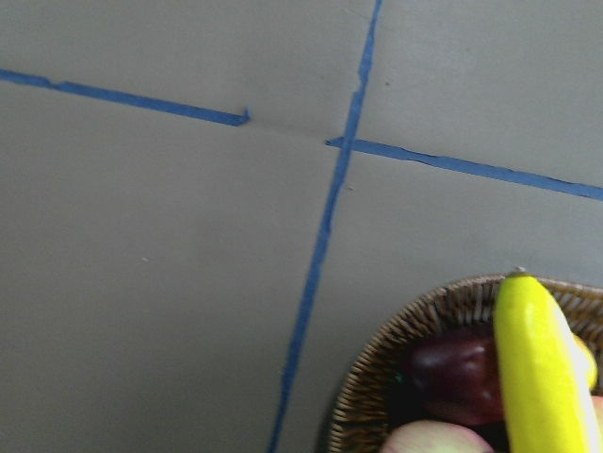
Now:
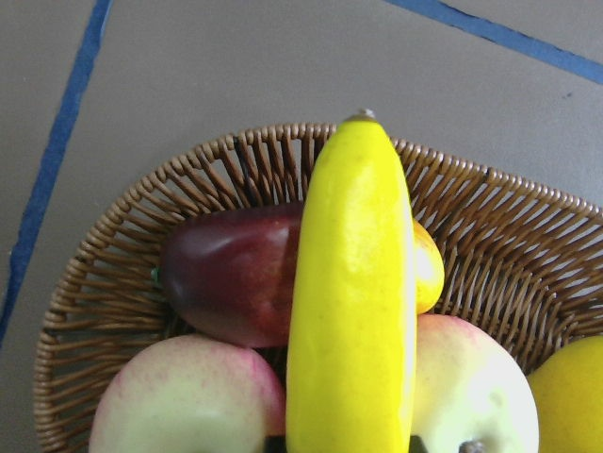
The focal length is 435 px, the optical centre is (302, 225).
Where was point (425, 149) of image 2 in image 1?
[569, 283]
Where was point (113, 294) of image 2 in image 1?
[366, 396]
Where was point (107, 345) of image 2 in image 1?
[365, 433]
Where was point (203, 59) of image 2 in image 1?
[395, 233]
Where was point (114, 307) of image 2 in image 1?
[367, 405]
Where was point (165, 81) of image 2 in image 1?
[372, 250]
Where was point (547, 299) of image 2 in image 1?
out of view
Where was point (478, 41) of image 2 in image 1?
[577, 200]
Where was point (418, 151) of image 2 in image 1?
[565, 285]
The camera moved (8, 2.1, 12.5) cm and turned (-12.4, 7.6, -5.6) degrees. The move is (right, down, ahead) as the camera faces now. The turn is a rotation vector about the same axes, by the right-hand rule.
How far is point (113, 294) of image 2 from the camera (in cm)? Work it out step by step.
In image 1: (366, 396)
Lens distortion: small
With the camera's turn undone = (366, 396) rotated by (12.4, -7.6, 5.6) degrees = (294, 296)
Shift in x = 294 - 113 = 181 px
Pixels from centre = 294 - 302 = -8 px
Depth = (focal length * move right - pixels from centre * move ahead) / shift = (435 * 8 - (-8) * 12.5) / 181 = (3480 - (-100)) / 181 = 3580 / 181 = 19.8 cm
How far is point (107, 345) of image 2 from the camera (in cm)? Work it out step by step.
In image 1: (365, 433)
Lens distortion: small
With the camera's turn undone = (365, 433) rotated by (12.4, -7.6, 5.6) degrees = (290, 328)
Shift in x = 290 - 107 = 183 px
Pixels from centre = 290 - 302 = -12 px
Depth = (focal length * move right - pixels from centre * move ahead) / shift = (435 * 8 - (-12) * 12.5) / 183 = (3480 - (-150)) / 183 = 3630 / 183 = 19.8 cm
